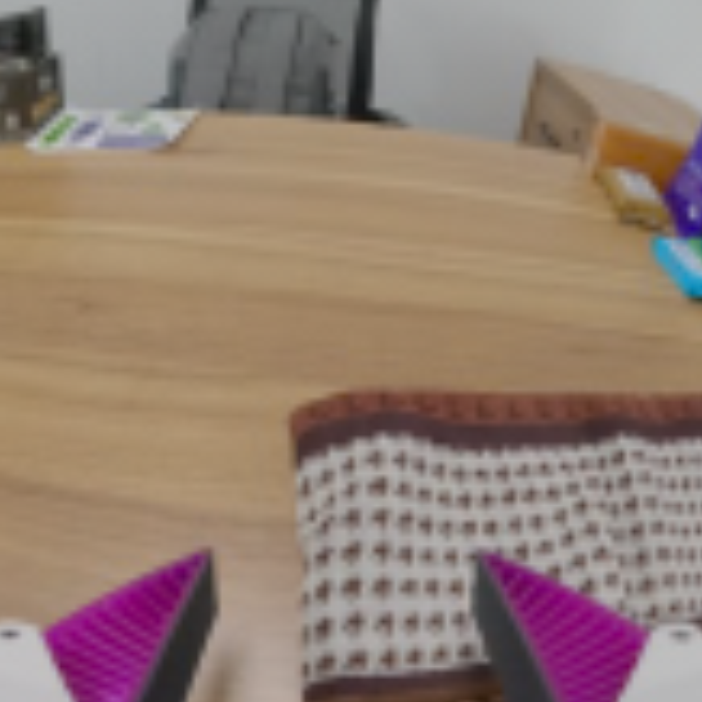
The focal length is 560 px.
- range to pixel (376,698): 181 mm.
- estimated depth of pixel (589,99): 1004 mm.
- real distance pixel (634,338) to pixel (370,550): 300 mm.
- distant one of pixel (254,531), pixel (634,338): Pixel (634,338).
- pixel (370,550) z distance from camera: 220 mm.
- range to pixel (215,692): 198 mm.
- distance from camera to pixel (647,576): 235 mm.
